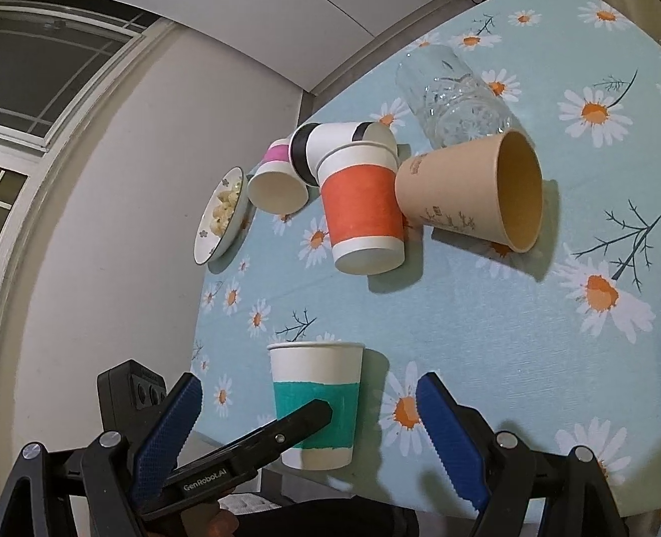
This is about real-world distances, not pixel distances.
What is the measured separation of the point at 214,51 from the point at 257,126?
524 mm

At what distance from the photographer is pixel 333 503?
42.3 cm

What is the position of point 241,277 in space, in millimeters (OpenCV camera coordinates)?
(-138, 12, 465)

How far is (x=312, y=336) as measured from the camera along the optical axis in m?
0.297

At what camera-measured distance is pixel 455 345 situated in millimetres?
187

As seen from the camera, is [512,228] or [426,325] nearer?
[512,228]

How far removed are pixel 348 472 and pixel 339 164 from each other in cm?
24.6

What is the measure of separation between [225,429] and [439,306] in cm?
33.6

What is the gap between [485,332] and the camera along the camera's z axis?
174mm

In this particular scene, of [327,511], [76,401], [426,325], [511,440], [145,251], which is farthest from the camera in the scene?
[145,251]

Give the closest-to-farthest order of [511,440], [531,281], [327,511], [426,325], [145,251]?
[511,440] → [531,281] → [426,325] → [327,511] → [145,251]

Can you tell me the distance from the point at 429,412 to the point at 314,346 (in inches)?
4.39

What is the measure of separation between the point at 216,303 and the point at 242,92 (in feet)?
3.761

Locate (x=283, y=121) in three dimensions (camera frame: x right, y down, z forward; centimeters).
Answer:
(-21.3, -70.9, 134.9)

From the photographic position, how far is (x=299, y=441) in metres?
0.168

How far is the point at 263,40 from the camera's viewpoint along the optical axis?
1.196 metres

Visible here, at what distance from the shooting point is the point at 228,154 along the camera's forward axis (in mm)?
1071

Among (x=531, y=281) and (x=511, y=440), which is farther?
(x=531, y=281)

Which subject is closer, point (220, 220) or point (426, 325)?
point (426, 325)

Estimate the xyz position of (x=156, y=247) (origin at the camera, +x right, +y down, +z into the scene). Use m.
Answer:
(-0.500, -0.069, 0.789)

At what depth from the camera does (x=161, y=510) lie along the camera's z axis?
110mm

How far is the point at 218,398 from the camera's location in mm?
407

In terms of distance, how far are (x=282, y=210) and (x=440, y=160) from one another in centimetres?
26.3
